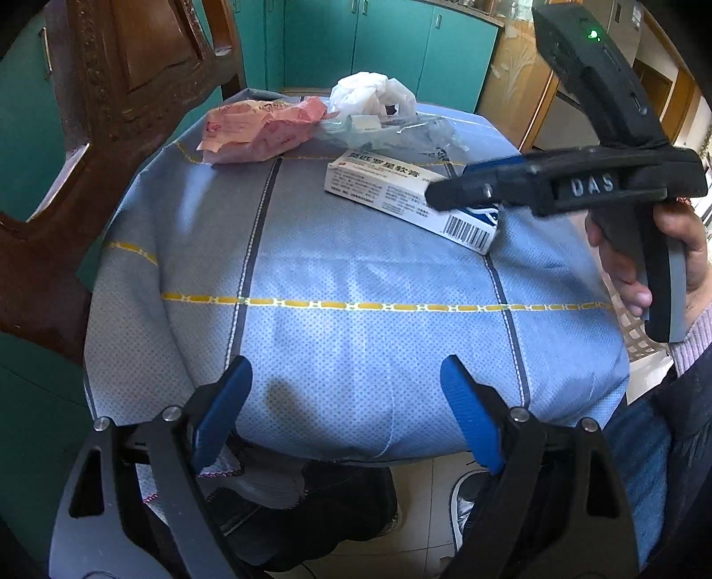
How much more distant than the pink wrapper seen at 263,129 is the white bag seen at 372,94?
~5.2 cm
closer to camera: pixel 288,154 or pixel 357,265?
pixel 357,265
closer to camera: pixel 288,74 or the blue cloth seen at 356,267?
the blue cloth seen at 356,267
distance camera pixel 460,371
~10.3 cm
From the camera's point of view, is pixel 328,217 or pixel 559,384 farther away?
pixel 328,217
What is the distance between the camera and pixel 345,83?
~24.6 cm
